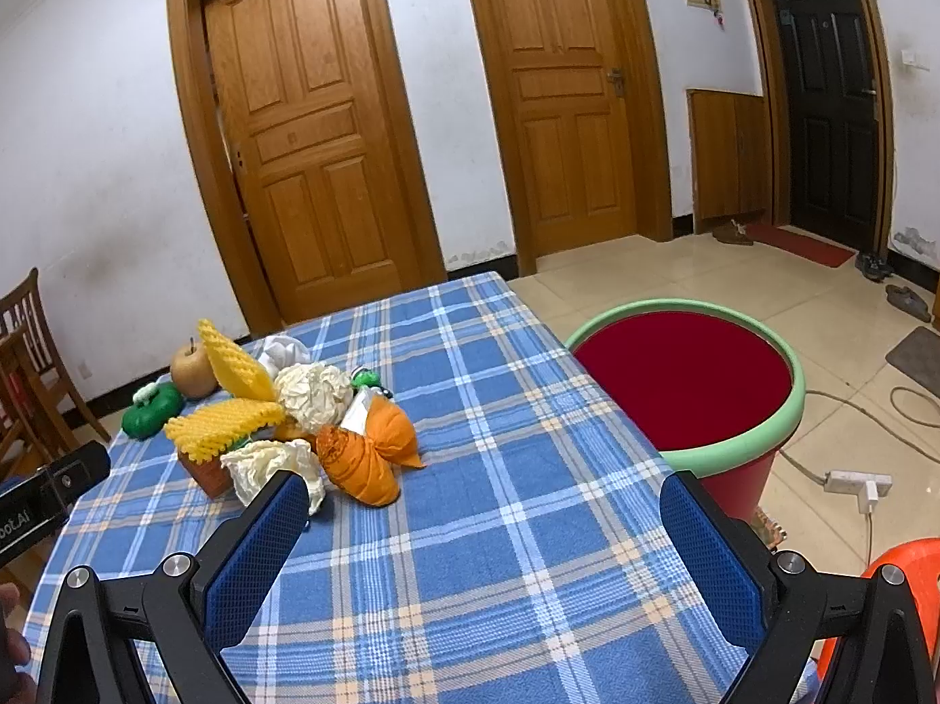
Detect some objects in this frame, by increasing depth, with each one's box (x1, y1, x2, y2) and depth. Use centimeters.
yellow foam net: [164, 398, 286, 463], 22.1 cm
crumpled white paper: [220, 439, 326, 516], 22.7 cm
orange plastic bag: [315, 424, 399, 507], 23.7 cm
yellow foam net: [197, 319, 276, 402], 26.0 cm
orange plastic bag: [365, 394, 425, 468], 26.2 cm
crumpled white paper: [273, 363, 353, 434], 27.7 cm
crumpled white paper: [252, 334, 312, 379], 37.1 cm
brown apple: [170, 341, 218, 400], 38.8 cm
red bucket: [567, 299, 805, 520], 43.7 cm
wooden cabinet: [688, 89, 770, 224], 205.5 cm

